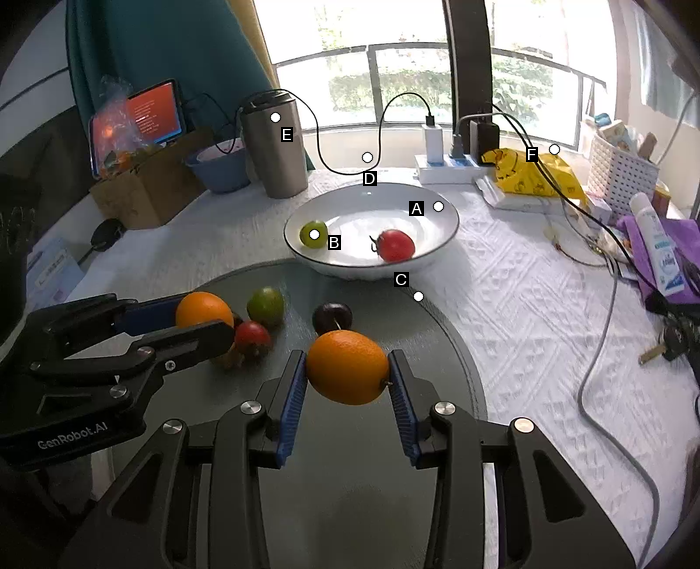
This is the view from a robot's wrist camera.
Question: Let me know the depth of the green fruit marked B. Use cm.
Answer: 25.8 cm

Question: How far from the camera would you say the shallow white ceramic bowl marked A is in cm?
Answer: 27.6 cm

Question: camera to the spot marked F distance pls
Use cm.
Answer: 129.8 cm

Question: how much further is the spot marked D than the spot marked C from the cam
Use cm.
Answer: 156.8 cm

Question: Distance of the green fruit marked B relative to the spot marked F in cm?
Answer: 206.2 cm

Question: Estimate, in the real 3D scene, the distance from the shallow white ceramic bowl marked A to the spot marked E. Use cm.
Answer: 24.9 cm

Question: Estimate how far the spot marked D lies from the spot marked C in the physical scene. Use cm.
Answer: 182.6 cm

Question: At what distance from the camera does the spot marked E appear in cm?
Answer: 31.1 cm

